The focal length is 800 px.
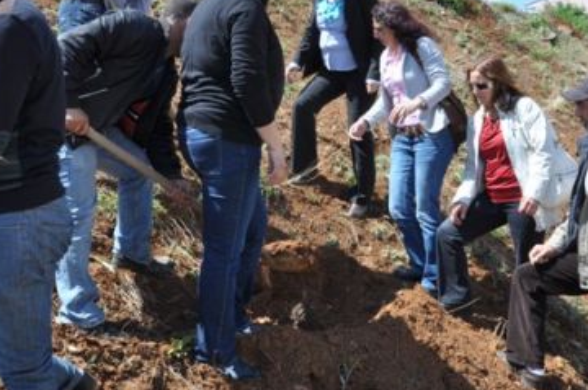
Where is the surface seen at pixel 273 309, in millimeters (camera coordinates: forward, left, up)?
(4499, 114, -635)

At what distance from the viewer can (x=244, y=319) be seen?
4.02 metres

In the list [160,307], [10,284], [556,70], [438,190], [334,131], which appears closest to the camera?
[10,284]

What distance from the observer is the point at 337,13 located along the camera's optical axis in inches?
208

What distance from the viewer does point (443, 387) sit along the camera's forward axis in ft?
13.6

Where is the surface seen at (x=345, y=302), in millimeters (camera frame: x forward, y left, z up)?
(4819, -306, -640)

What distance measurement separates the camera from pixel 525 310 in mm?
4229

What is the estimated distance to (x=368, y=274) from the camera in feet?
16.6

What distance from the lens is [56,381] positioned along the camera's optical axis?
279 centimetres

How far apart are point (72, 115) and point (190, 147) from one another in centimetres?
51

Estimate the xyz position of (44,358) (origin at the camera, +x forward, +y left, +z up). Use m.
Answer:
(2.62, 0.81, -0.53)

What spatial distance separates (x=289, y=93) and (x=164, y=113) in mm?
3386

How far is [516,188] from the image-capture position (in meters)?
4.49

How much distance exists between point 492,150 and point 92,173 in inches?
88.0

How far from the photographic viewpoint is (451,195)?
6.77 meters

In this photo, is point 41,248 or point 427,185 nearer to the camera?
point 41,248

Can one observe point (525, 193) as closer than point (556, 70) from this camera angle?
Yes

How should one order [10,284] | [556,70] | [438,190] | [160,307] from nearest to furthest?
[10,284] → [160,307] → [438,190] → [556,70]

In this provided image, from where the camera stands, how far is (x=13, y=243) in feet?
7.98

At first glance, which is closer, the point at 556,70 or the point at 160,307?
the point at 160,307

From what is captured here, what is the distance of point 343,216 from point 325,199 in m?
0.24

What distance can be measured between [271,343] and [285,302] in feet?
2.21

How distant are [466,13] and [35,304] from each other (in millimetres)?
10617
